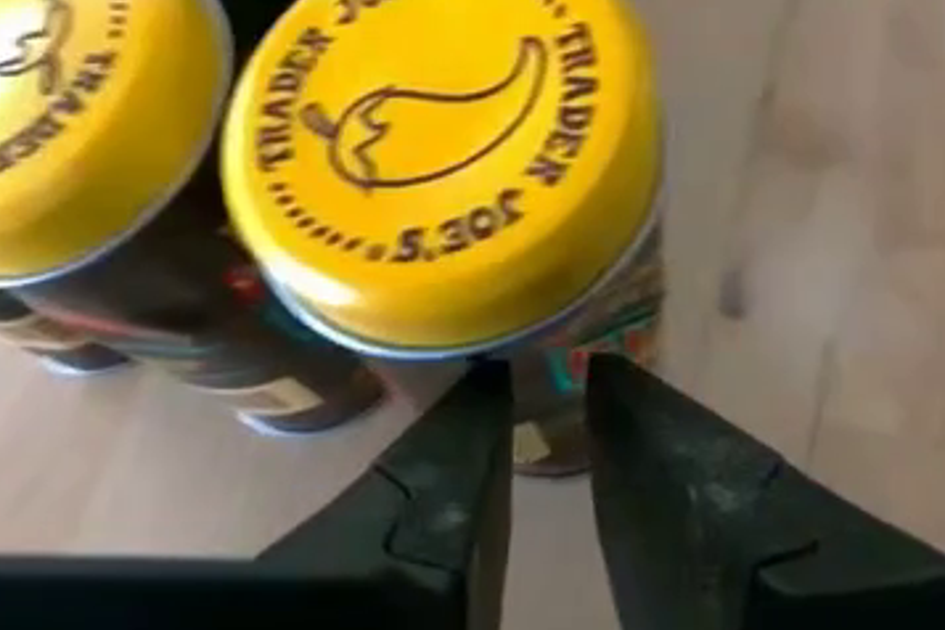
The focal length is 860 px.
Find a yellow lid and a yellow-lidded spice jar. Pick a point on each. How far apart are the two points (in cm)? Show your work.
Yellow lid: at (446, 115), depth: about 8.7 cm
Yellow-lidded spice jar: at (38, 99), depth: about 9.9 cm
Gap across the image: about 4.8 cm
Depth gap = 9.9 - 8.7 = 1.2 cm
Straight-line distance = sqrt(gap across the image^2 + depth gap^2) = sqrt(4.8^2 + 1.2^2) = 4.9 cm
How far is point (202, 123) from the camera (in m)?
0.103
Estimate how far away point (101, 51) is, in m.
0.100
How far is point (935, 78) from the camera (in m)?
0.245
